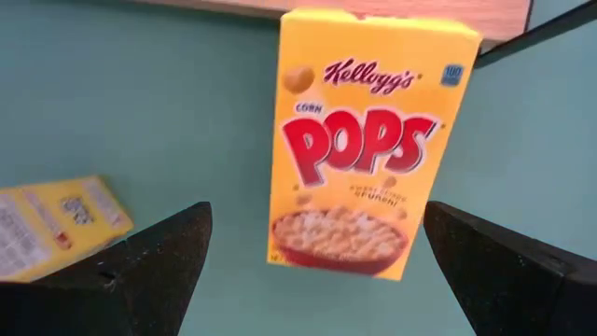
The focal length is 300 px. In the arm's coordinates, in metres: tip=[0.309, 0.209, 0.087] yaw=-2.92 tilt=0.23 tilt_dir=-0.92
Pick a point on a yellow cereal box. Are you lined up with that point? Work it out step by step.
Yellow cereal box: at (62, 217)
Where the gripper would land: (328, 178)
Offset right in the picture ≈ -0.127 m
Offset up in the picture ≈ -0.010 m
Picture right, in the arm's axes = (cos(yaw), sin(yaw)) = (cos(-2.92), sin(-2.92)) = (-0.976, -0.220)
Picture up, in the arm's axes = (-sin(yaw), cos(yaw)) = (0.220, -0.976)
Move = offset right × picture right + offset up × picture up = -0.127 × (-0.976, -0.220) + (-0.010) × (0.220, -0.976) = (0.122, 0.038) m
New position = tip + move = (0.309, 0.209) + (0.122, 0.038) = (0.431, 0.247) m
Length of the move = √(0.122² + 0.038²) = 0.128 m
Lined up (within 0.02 m)? 0.128 ≥ 0.02, so no
